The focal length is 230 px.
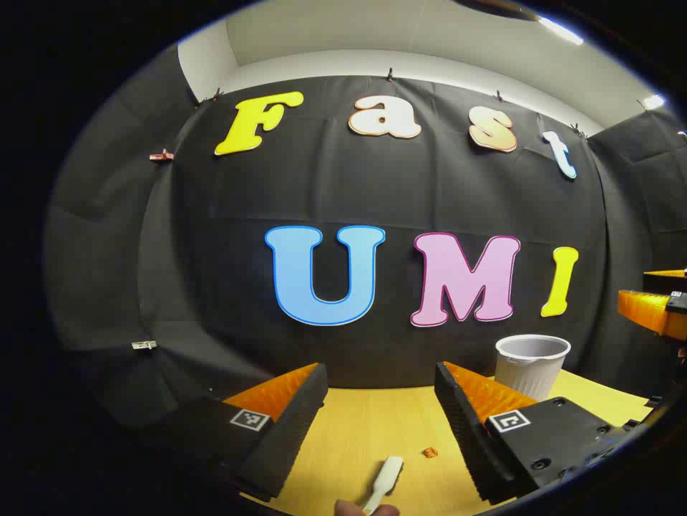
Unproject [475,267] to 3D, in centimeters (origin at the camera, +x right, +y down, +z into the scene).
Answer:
(34.8, 2.8, 53.4)

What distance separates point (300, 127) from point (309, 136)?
5.7 centimetres

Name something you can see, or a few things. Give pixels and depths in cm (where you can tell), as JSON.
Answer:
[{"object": "yellow wooden bench", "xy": [365, 430], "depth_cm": 38.4}, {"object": "white ribbed garbage bin", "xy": [531, 363], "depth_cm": 33.0}, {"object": "small broom", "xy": [386, 479]}]

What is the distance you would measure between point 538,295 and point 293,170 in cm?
85.2

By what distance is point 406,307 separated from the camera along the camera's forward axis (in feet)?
1.811

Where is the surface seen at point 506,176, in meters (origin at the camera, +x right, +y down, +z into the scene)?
(0.490, -0.295, 0.534)

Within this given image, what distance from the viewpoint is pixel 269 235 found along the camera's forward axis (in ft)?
1.880

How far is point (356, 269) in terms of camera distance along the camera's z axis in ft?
1.816

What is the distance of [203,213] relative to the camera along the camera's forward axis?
0.603m

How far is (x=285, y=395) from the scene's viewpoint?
0.313 ft

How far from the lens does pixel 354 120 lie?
58.3 centimetres

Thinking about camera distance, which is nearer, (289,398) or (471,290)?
(289,398)

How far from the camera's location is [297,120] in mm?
597

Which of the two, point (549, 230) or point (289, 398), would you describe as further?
point (549, 230)

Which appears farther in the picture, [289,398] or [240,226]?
[240,226]

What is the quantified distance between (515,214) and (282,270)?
0.688 metres

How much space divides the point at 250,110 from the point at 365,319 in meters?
0.882

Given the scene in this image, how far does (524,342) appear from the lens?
1.503ft
